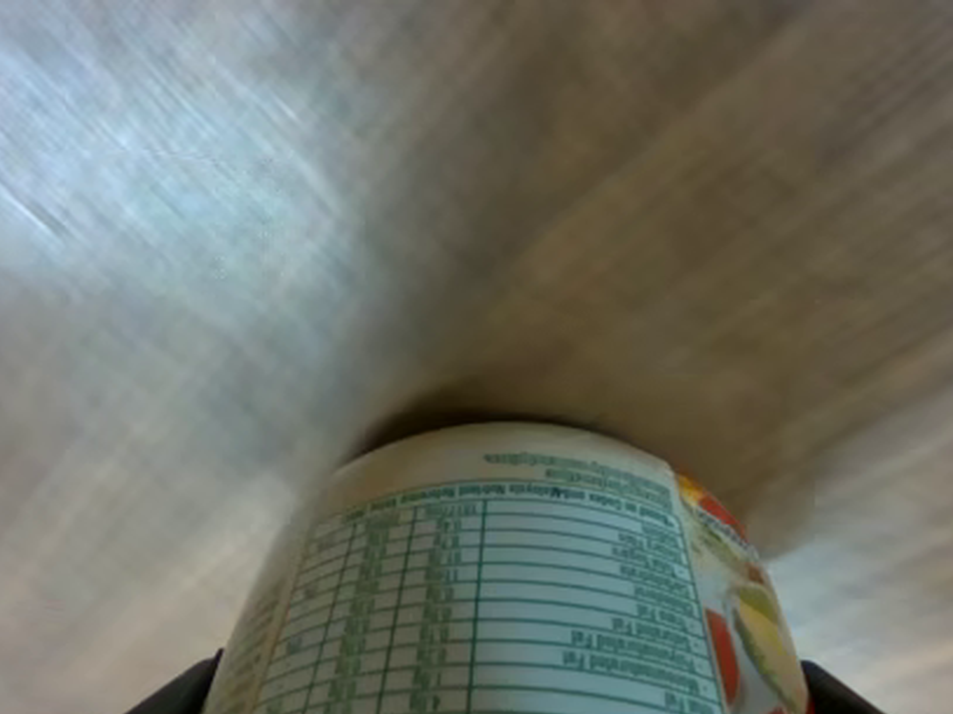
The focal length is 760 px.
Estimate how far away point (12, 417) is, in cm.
10.0
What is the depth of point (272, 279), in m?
0.081
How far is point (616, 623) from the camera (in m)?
0.066
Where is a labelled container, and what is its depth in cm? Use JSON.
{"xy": [511, 668], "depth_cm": 6.1}
